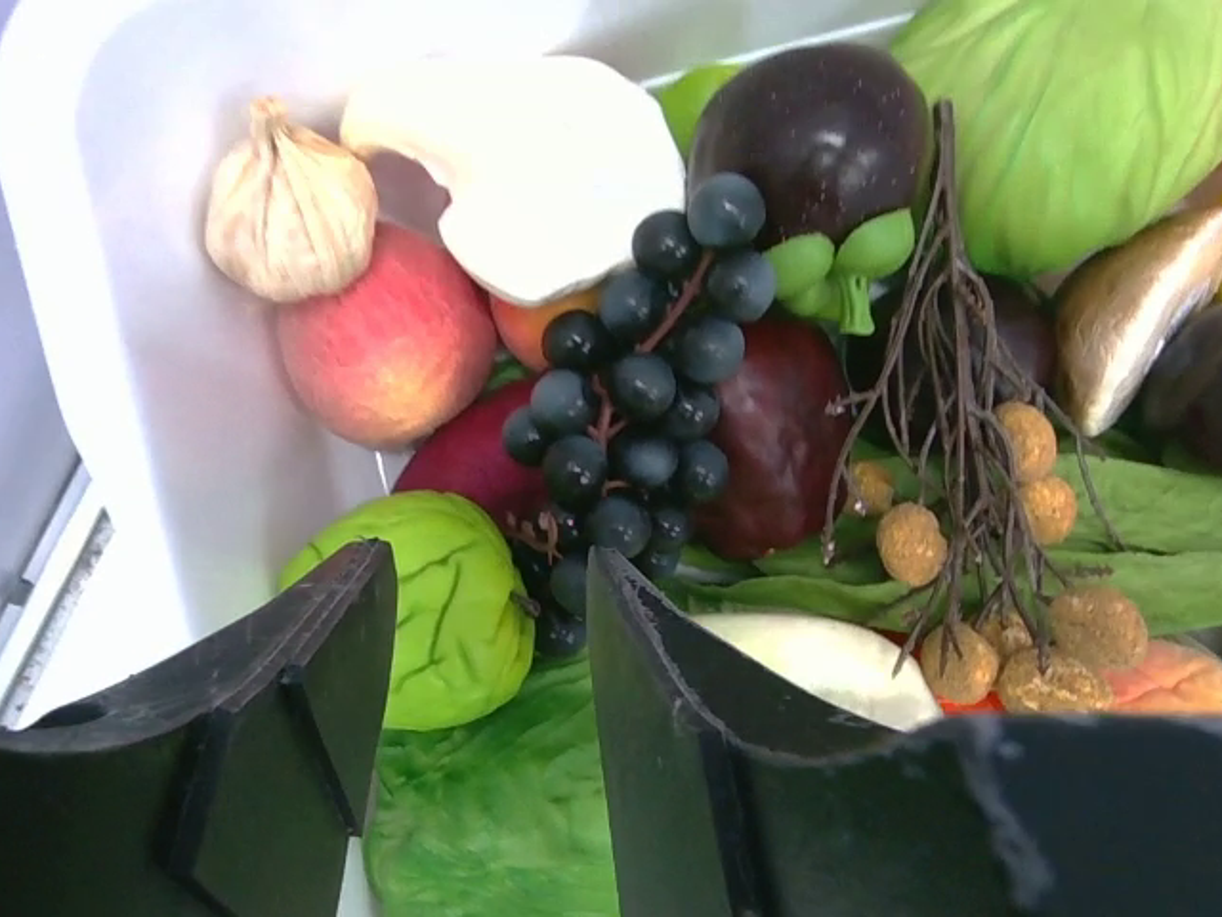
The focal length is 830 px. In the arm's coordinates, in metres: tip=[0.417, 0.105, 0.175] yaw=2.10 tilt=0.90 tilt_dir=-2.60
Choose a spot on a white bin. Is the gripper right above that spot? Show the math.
White bin: at (128, 77)
Going straight down, the gripper lands at: (502, 531)
Offset right in the image ≈ -0.083 m
Offset up in the image ≈ 0.103 m
Image right, in the arm's axes = (cos(yaw), sin(yaw)) = (cos(2.10), sin(2.10)) = (-0.505, 0.863)
Image up, in the arm's axes = (-sin(yaw), cos(yaw)) = (-0.863, -0.505)
Move = offset right * image right + offset up * image up = -0.083 * (-0.505, 0.863) + 0.103 * (-0.863, -0.505) = (-0.047, -0.124) m
Goal = tip + move = (0.417, 0.105) + (-0.047, -0.124) = (0.370, -0.019) m
Distance to move = sqrt((-0.047)^2 + (-0.124)^2) = 0.133 m
Lined up (within 0.02 m)? 0.133 >= 0.02, so no
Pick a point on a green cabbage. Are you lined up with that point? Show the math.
Green cabbage: at (464, 631)
Going straight down, the gripper lands at: (502, 531)
Offset right in the image ≈ -0.010 m
Offset up in the image ≈ -0.024 m
Image right, in the arm's axes = (cos(yaw), sin(yaw)) = (cos(2.10), sin(2.10)) = (-0.505, 0.863)
Image up, in the arm's axes = (-sin(yaw), cos(yaw)) = (-0.863, -0.505)
Move = offset right * image right + offset up * image up = -0.010 * (-0.505, 0.863) + (-0.024) * (-0.863, -0.505) = (0.026, 0.003) m
Goal = tip + move = (0.417, 0.105) + (0.026, 0.003) = (0.443, 0.108) m
Distance to move = sqrt(0.026^2 + 0.003^2) = 0.026 m
Lined up (within 0.02 m)? 0.026 >= 0.02, so no
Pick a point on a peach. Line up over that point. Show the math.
Peach: at (386, 344)
Going straight down, the gripper lands at: (502, 531)
Offset right in the image ≈ -0.036 m
Offset up in the image ≈ 0.053 m
Image right, in the arm's axes = (cos(yaw), sin(yaw)) = (cos(2.10), sin(2.10)) = (-0.505, 0.863)
Image up, in the arm's axes = (-sin(yaw), cos(yaw)) = (-0.863, -0.505)
Move = offset right * image right + offset up * image up = -0.036 * (-0.505, 0.863) + 0.053 * (-0.863, -0.505) = (-0.028, -0.058) m
Goal = tip + move = (0.417, 0.105) + (-0.028, -0.058) = (0.389, 0.047) m
Distance to move = sqrt((-0.028)^2 + (-0.058)^2) = 0.064 m
Lined up to begin with (within 0.02 m)? 0.064 >= 0.02, so no
